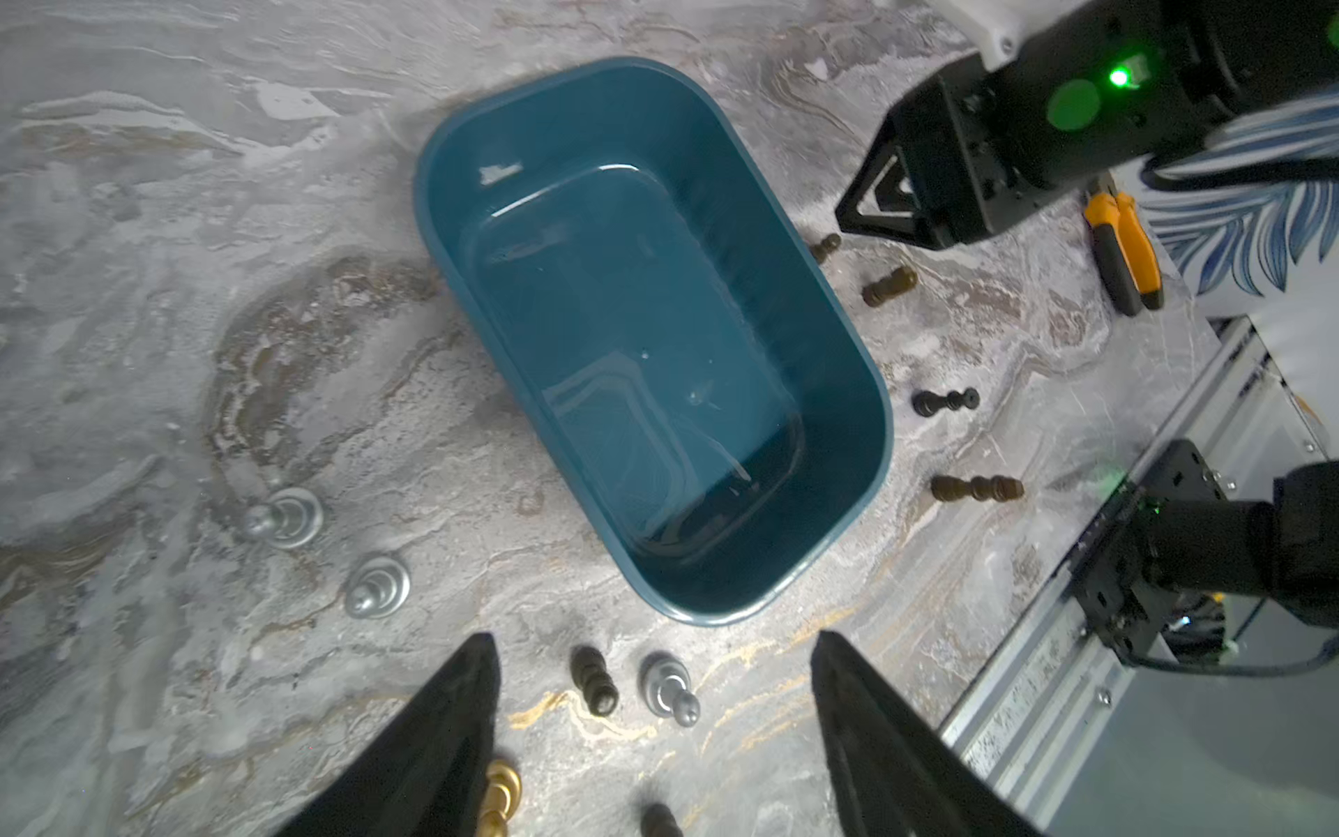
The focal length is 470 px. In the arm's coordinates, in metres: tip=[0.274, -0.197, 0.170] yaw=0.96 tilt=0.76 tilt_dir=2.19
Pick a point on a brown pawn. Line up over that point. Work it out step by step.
Brown pawn: at (1001, 489)
Where the gripper would land: (566, 575)
Gap right in the image ≈ 0.250 m
Gap up in the image ≈ 0.042 m
Image right, in the arm's axes = (cos(yaw), sin(yaw)) = (cos(0.96), sin(0.96)) = (0.574, 0.819)
Image up, in the arm's axes = (-sin(yaw), cos(yaw)) = (-0.819, 0.574)
Move = gap right · image right + gap up · image up = 0.250 · (0.574, 0.819) + 0.042 · (-0.819, 0.574) = (0.109, 0.229) m
Goal = tip + move = (0.274, -0.197) + (0.109, 0.229) = (0.383, 0.032) m
Distance to move = √(0.109² + 0.229²) = 0.254 m
Lined up before moving (within 0.02 m)? 0.254 ≥ 0.02, so no
